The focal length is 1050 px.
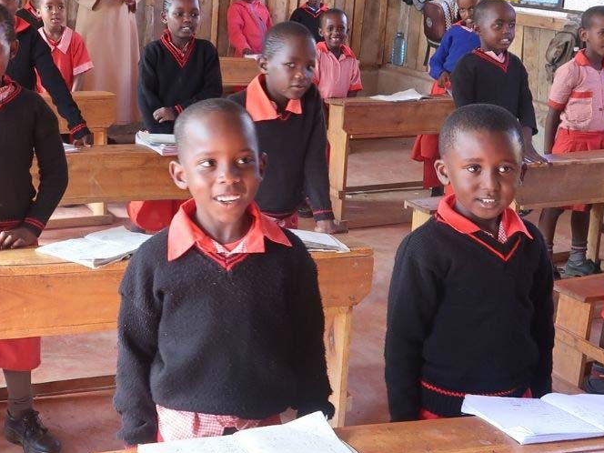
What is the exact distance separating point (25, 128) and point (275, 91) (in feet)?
3.08

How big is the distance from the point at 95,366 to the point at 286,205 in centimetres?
117

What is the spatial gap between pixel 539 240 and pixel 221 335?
0.83 metres

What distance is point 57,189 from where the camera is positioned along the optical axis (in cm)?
321

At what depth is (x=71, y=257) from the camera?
291cm

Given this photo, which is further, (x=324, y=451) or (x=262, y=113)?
(x=262, y=113)

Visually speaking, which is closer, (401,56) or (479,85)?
(479,85)

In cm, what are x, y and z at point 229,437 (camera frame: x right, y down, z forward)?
(-13, 38, 190)

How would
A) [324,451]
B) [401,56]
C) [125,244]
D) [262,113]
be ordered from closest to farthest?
[324,451] → [125,244] → [262,113] → [401,56]

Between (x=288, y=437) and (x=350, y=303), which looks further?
(x=350, y=303)

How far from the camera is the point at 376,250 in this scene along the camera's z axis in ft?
20.7

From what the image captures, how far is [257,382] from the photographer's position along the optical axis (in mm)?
2126

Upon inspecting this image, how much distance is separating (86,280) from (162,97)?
2604 millimetres

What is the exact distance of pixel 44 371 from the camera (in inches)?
166

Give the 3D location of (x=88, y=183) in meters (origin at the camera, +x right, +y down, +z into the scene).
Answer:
(-1.02, -0.21, 4.95)

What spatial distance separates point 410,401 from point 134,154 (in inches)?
113

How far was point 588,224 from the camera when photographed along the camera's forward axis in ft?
21.2

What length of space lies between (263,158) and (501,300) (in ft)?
2.07

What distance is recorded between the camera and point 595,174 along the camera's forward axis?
18.2 feet

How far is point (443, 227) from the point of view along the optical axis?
242 cm

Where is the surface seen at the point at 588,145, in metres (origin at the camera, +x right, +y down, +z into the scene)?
(1.62, -0.46, 6.13)

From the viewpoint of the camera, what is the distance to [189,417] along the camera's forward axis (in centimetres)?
217

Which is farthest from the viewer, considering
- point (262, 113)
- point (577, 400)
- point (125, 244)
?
point (262, 113)
